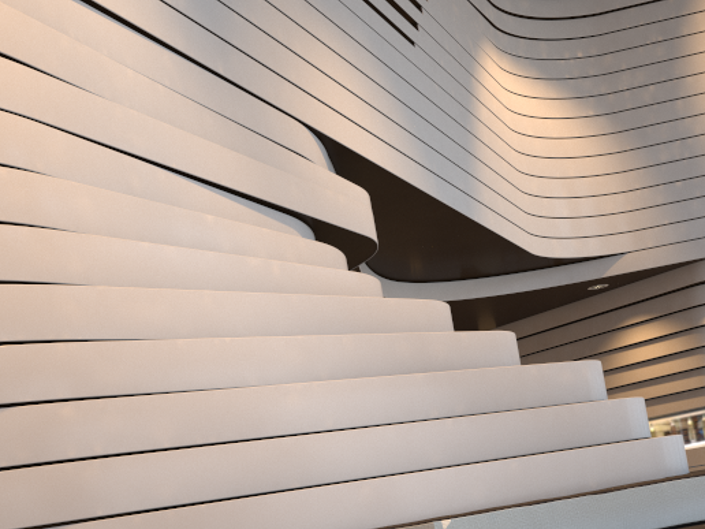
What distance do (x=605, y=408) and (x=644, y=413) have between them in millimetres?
266

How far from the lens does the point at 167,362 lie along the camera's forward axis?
12.5ft

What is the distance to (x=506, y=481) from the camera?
420 cm

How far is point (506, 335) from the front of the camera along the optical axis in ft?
16.3

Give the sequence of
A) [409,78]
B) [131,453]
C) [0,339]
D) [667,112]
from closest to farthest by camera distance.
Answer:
[0,339], [131,453], [409,78], [667,112]

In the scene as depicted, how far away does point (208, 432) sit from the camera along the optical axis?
3.77 m

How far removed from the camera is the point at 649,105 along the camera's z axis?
36.4 ft

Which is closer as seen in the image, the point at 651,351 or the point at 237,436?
the point at 237,436

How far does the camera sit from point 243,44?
5.53 metres

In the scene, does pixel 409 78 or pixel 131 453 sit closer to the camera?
pixel 131 453

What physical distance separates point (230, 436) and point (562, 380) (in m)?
1.57

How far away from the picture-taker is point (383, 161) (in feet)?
23.0

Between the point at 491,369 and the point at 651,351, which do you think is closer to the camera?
the point at 491,369

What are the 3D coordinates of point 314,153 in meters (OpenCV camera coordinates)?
(-0.19, -0.54, 6.10)

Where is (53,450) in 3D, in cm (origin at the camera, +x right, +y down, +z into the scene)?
(-87, 54, 346)

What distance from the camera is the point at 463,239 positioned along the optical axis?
30.3ft

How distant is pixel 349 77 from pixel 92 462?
3.72 m

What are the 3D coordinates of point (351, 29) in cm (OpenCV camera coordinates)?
(-1, -129, 702)

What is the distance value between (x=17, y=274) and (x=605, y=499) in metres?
2.07

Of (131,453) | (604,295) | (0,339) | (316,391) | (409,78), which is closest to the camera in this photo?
(0,339)

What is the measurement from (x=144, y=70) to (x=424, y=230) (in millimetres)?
4302

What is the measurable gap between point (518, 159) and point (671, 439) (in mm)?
5915

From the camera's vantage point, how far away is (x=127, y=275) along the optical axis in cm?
393
